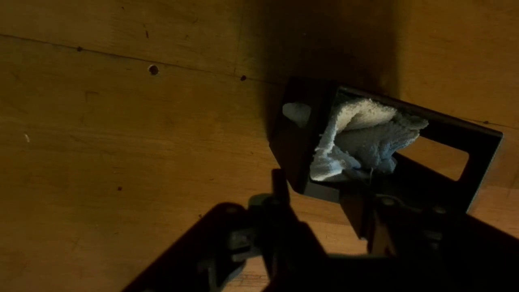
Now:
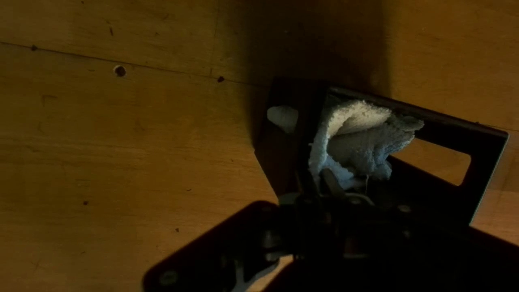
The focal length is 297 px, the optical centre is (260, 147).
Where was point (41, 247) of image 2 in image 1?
[80, 227]
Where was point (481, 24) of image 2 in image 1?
[490, 27]
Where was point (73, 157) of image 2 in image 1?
[110, 146]
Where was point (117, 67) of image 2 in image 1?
[151, 66]
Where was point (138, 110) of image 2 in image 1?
[169, 105]
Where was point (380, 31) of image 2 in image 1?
[392, 34]
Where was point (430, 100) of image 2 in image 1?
[439, 100]
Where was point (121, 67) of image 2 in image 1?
[154, 66]
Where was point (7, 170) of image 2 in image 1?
[53, 157]
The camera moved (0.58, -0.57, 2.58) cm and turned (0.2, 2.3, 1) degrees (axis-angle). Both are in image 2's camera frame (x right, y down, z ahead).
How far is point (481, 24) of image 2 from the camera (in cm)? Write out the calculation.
Match in image 1: (490, 27)
Lens distortion: small
Without the rotation = (490, 27) rotated by (-0.2, -2.3, -1) degrees = (469, 28)
Parallax in x = 469 − 481 = -12 px
Pixels from centre = 469 − 260 = 209 px
Depth = (focal length × move right − pixels from centre × move ahead) / parallax = (297 × 0.58 − 209 × 2.58) / (-12) = (172.26 − 539.22) / (-12) = -366.96 / (-12) = 30.6 cm
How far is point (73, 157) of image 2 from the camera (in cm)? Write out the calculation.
Match in image 1: (110, 146)
Lens distortion: small
Without the rotation = (110, 146) rotated by (-0.2, -2.3, -1) degrees = (95, 150)
Parallax in x = 95 − 73 = 22 px
Pixels from centre = 95 − 260 = -165 px
Depth = (focal length × move right − pixels from centre × move ahead) / parallax = (297 × 0.58 − (-165) × 2.58) / 22 = (172.26 − (-425.7)) / 22 = 597.96 / 22 = 27.2 cm
